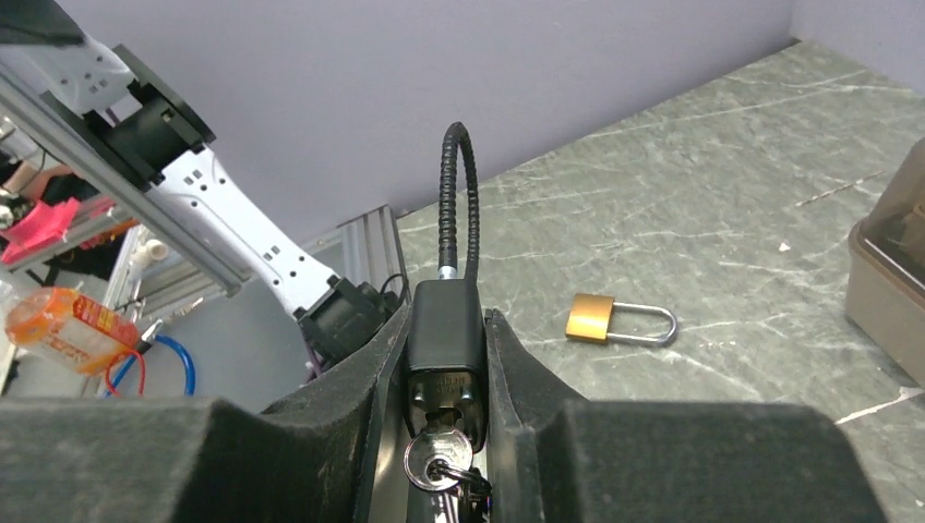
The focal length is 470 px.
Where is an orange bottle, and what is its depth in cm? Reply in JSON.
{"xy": [60, 325], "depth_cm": 68.7}
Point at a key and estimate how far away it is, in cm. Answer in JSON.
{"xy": [439, 455], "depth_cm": 10.1}
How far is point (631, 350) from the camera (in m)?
0.508
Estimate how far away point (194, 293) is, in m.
0.838
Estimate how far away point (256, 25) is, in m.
0.571
